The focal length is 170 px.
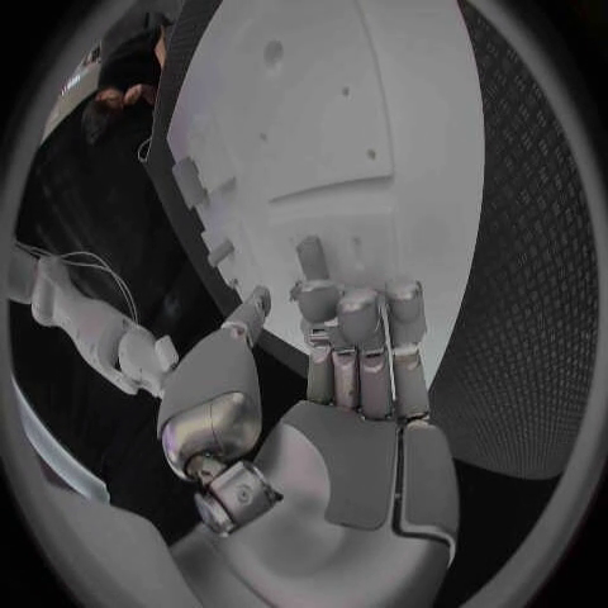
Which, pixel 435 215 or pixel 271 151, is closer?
pixel 435 215

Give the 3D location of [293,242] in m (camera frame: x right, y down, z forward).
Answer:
(-0.012, -0.046, 0.158)

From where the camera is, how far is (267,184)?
133 mm

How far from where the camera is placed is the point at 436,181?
2.71 inches

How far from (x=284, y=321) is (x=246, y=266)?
98mm

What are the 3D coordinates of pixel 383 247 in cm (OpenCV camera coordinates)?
(5.1, -3.0, 10.6)

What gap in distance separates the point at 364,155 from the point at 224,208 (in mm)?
190

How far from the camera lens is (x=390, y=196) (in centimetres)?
9.0

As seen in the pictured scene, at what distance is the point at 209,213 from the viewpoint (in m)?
0.238

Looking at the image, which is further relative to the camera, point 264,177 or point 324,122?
point 264,177

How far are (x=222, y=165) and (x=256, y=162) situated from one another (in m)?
0.049

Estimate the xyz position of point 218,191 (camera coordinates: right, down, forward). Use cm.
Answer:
(-11.3, -11.6, 19.0)

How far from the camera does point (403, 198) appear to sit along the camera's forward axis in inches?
3.38

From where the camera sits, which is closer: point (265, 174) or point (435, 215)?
point (435, 215)

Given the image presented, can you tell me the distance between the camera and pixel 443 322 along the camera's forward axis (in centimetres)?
11.1

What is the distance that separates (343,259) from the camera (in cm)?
13.1

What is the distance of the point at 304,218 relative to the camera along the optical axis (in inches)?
5.17

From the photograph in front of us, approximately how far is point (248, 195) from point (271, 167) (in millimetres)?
51

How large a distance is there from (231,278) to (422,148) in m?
0.309

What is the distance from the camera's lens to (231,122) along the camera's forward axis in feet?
0.380

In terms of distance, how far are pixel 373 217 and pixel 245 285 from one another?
0.759 feet
